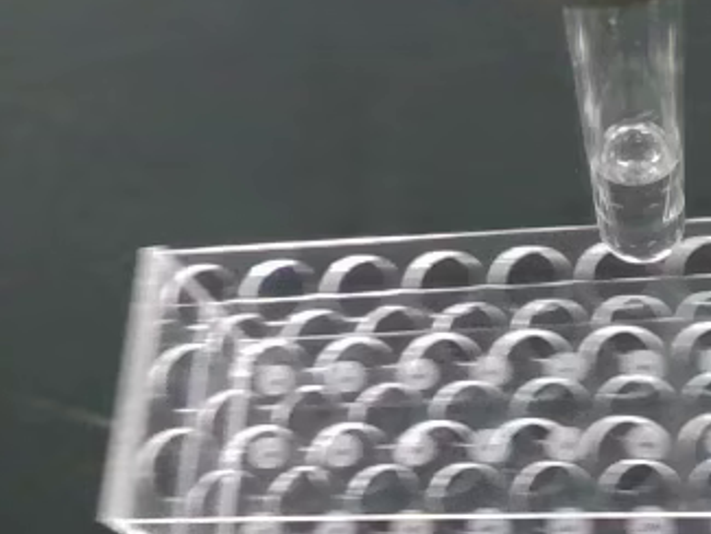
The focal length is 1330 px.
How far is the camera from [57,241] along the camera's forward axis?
1.642 feet

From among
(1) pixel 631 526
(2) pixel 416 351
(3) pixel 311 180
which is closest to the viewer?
(1) pixel 631 526

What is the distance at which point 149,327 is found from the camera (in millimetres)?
394

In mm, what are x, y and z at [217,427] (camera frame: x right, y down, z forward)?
(-44, 52, 437)

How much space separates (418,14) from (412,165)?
0.219ft

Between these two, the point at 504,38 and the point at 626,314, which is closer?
the point at 626,314

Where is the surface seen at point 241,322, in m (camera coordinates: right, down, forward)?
(-0.038, 0.019, 0.456)

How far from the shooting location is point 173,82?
1.705 ft

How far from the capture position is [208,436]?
42.8 cm

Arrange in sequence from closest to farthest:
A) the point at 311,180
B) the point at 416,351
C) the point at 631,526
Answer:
the point at 631,526, the point at 416,351, the point at 311,180

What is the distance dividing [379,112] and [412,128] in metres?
0.015

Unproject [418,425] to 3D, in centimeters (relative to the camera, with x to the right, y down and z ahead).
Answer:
(2.0, 5.0, 42.6)

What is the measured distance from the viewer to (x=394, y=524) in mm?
416

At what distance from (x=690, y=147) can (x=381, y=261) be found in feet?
0.367

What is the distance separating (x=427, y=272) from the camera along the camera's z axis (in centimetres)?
44.9

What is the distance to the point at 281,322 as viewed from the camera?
454mm

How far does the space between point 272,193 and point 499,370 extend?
0.113m

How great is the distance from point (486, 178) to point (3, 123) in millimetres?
198

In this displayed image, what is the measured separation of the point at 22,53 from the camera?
547 mm

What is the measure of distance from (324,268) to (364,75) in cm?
8.2

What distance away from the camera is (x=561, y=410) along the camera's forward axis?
0.416 m

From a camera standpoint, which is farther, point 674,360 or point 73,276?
point 73,276
